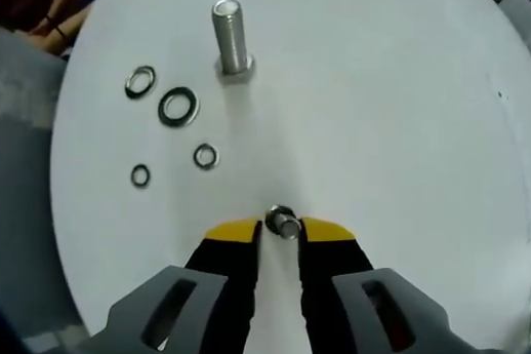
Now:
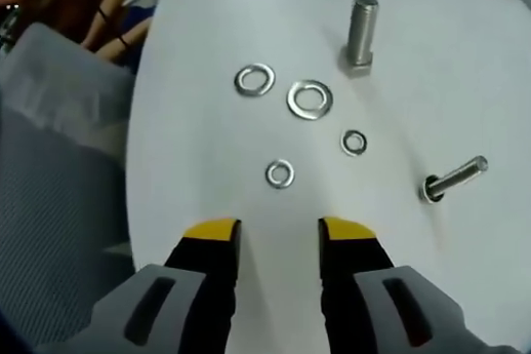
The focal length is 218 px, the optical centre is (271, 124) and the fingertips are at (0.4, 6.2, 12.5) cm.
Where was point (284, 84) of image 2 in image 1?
[162, 88]
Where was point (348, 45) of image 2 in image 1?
[221, 52]
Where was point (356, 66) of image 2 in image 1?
[229, 74]
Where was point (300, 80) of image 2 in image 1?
[176, 85]
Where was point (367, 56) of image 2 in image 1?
[240, 65]
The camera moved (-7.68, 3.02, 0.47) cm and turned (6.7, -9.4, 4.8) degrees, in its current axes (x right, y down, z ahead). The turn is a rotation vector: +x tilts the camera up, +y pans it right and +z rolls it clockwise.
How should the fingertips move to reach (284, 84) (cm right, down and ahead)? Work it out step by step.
Same point in image 1: (162, 88)
Lens distortion: too large to triangulate
Estimated depth ≈ 18.1 cm
Right of the camera = (x − centre x) × depth ÷ focal length = (284 − 271) × 18.1 ÷ 218 = 1.1 cm
Down from the camera = (y − centre y) × depth ÷ focal length = (84 − 124) × 18.1 ÷ 218 = -3.3 cm
From the fingertips = (right, down, depth) − fingertips = (1.1, -3.3, 18.1) − (0.4, 6.2, 12.5) = (0.7, -9.5, 5.6) cm
If I closed now, would that point be between the fingertips? no
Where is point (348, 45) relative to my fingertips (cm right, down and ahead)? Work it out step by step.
Same point in image 1: (221, 52)
Lens distortion: too large to triangulate
Estimated depth ≈ 16.1 cm
Right of the camera ≈ 6.2 cm
Down from the camera ≈ -6.4 cm
From the fingertips = (right, down, depth) − fingertips = (6.2, -6.4, 16.1) − (0.4, 6.2, 12.5) = (5.8, -12.6, 3.6) cm
If I closed now, would that point be between the fingertips? no
